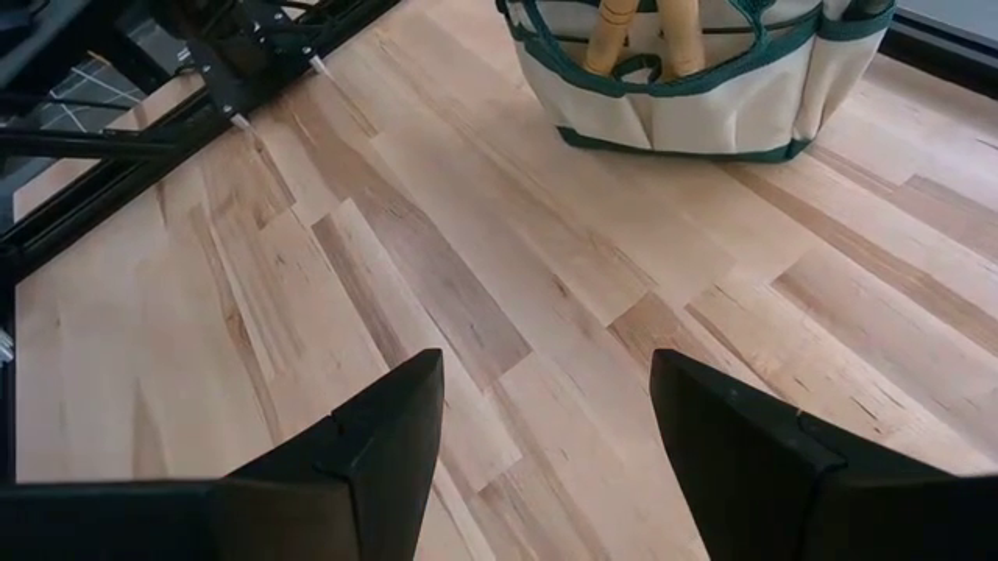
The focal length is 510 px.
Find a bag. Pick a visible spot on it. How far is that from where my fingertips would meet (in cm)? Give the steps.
Where the fingertips would meet: at (557, 365), depth ~ 10.9 cm
Bag: at (739, 111), depth ~ 28.5 cm
Forward = object depth - fingertip depth = 28.5 - 10.9 = 17.6 cm
Right of the fingertips ~ 12.1 cm
Down from the fingertips ~ -11.4 cm
Total distance = sqrt(forward**2 + right**2 + down**2) = sqrt(17.6**2 + 12.1**2 + (-11.4)**2) = 24.2 cm
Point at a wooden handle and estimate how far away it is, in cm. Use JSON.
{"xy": [608, 28], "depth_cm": 25.6}
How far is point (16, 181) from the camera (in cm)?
66.2
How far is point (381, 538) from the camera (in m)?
0.067
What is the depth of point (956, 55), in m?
0.316
